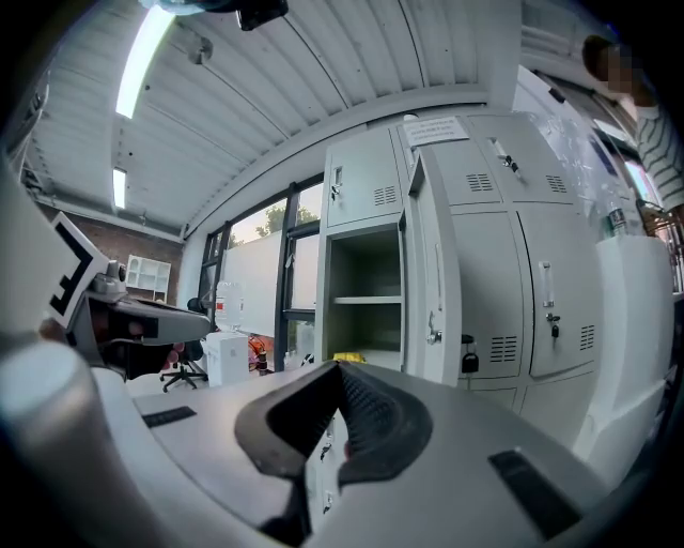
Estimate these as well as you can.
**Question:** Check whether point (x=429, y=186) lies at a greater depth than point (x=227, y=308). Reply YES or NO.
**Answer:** NO

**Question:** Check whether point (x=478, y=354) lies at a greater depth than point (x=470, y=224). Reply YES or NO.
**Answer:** NO

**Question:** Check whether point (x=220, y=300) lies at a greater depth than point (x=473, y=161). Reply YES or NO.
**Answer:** YES

